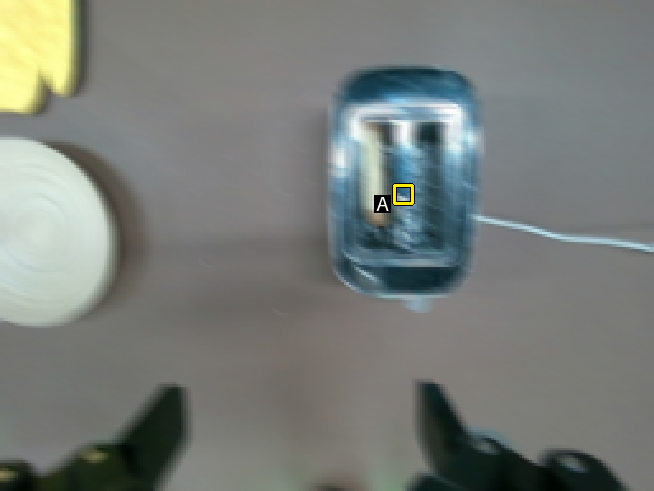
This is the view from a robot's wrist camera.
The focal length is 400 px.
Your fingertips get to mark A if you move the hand 9.3 cm to the right, 8.6 cm up and 27.3 cm forward.
